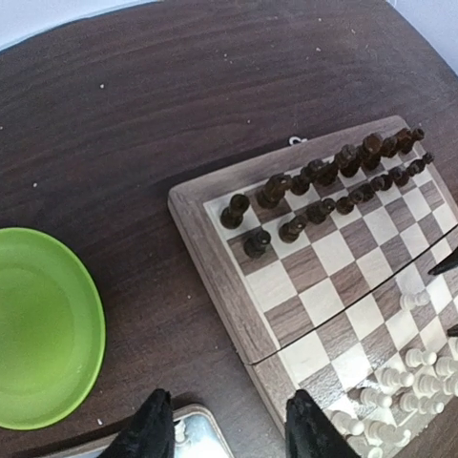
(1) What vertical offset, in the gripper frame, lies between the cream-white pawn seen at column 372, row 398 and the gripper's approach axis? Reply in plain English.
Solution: 11.3 centimetres down in the tool frame.
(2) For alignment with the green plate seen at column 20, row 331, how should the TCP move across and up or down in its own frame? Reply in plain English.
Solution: Move the gripper 15.8 centimetres left and 6.1 centimetres down.
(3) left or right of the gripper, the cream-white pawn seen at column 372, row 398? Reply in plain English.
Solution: I'm going with right.
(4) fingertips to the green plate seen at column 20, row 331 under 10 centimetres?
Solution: No
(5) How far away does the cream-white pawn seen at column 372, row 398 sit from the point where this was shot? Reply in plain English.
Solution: Looks like 21.1 centimetres.
